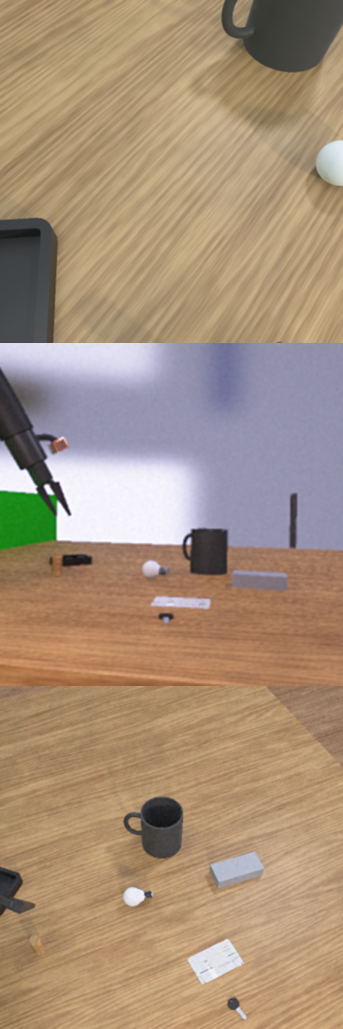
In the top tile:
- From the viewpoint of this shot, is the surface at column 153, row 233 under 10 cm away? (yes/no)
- no
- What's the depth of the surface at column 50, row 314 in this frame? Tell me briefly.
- The depth is 22.7 cm.
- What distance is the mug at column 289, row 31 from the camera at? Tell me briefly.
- Looks like 32.3 cm.
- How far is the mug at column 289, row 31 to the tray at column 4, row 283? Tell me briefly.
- About 30.2 cm, straight-line.
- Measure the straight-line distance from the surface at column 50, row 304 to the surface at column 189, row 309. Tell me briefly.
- They're about 9.1 cm apart.
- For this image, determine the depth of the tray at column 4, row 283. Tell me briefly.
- It's about 24.3 cm away.
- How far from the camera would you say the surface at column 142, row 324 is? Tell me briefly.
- Around 24.1 cm.
